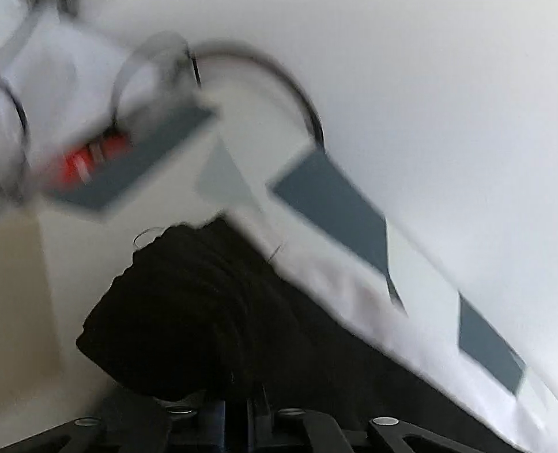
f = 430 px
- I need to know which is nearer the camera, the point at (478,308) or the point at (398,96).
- Of the two, the point at (478,308) and the point at (398,96), the one nearest the camera is the point at (398,96).
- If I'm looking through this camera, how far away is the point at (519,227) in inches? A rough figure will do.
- Relative to the camera, the point at (519,227) sits at a depth of 13 inches.
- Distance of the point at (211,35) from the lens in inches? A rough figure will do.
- From where the picture was taken, the point at (211,35) is about 13 inches away.
